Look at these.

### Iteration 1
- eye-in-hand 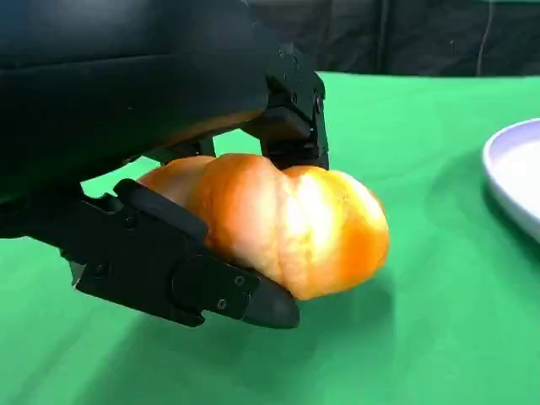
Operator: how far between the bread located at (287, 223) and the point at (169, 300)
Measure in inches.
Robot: around 1.6 inches
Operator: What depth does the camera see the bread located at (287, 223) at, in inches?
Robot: around 4.0 inches

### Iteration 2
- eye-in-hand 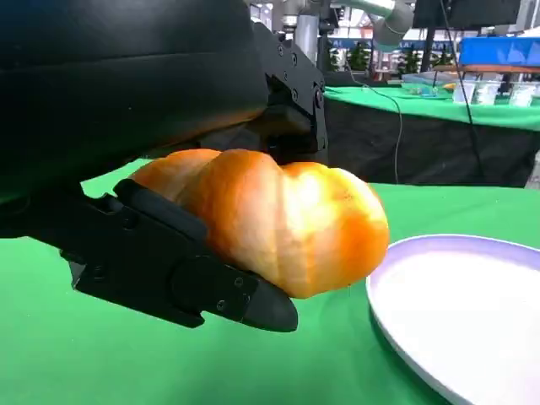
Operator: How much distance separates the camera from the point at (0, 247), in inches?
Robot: around 12.9 inches
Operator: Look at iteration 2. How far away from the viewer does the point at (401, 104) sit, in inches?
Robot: around 35.8 inches
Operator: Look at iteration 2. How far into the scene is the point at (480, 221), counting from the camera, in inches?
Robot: around 15.7 inches

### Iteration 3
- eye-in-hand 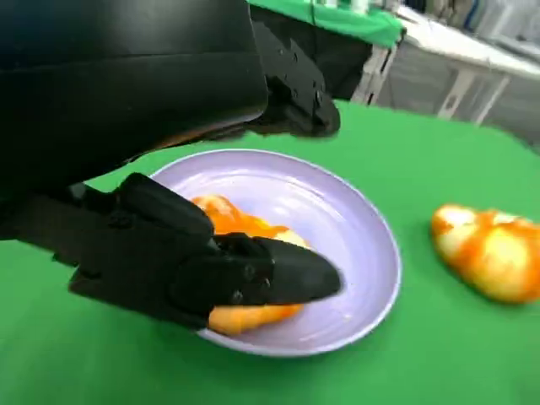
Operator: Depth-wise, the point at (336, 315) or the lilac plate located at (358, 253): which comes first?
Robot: the point at (336, 315)
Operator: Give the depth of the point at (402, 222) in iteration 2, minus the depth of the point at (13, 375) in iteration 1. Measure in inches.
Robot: 10.3 inches
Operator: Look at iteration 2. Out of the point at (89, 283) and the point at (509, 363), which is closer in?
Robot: the point at (89, 283)
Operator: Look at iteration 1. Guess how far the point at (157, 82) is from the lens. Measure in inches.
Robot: around 2.5 inches
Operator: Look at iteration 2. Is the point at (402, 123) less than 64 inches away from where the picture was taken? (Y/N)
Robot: Y
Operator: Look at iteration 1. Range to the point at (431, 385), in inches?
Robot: around 4.6 inches
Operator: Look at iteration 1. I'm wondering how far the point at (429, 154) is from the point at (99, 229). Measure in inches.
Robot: around 10.0 inches
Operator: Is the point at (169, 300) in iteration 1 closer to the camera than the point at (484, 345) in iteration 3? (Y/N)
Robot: Y
